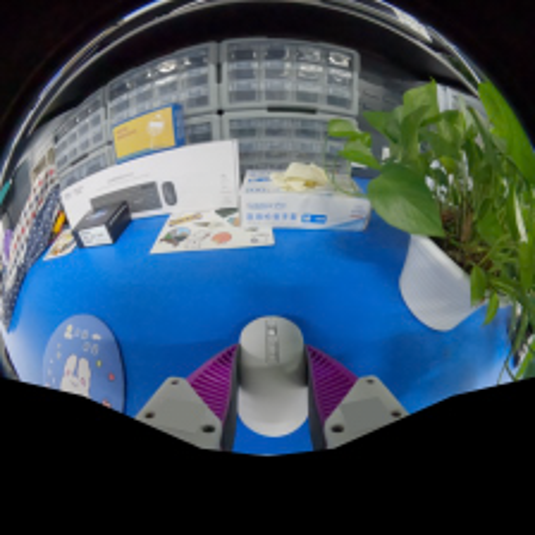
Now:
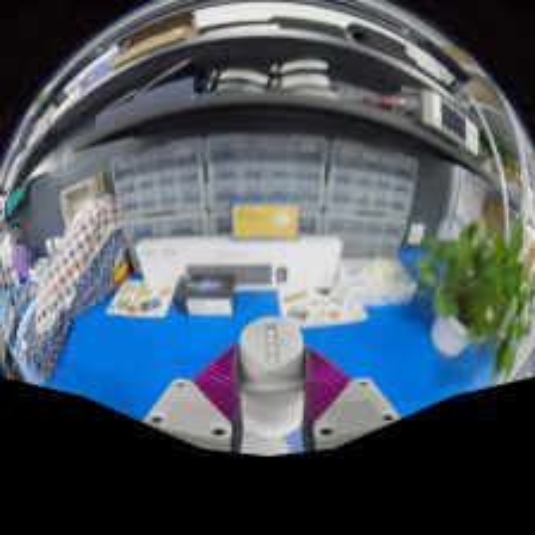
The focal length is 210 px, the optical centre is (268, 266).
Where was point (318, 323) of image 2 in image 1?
[196, 247]
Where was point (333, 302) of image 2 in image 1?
[230, 223]
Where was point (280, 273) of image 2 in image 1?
[167, 191]
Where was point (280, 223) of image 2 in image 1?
[154, 131]
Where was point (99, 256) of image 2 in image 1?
[42, 211]
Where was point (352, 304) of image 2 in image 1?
[255, 226]
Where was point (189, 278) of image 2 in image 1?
[92, 212]
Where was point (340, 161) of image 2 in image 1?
[233, 56]
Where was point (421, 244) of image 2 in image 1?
hidden
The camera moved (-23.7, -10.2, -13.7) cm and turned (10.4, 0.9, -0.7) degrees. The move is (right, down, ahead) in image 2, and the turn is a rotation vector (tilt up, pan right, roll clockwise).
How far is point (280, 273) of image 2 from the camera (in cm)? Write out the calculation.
Match in image 1: (167, 191)
Lens distortion: too large to triangulate
Estimated depth ≈ 52.3 cm
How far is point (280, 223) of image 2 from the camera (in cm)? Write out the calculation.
Match in image 1: (154, 131)
Lens distortion: too large to triangulate
Estimated depth ≈ 45.3 cm
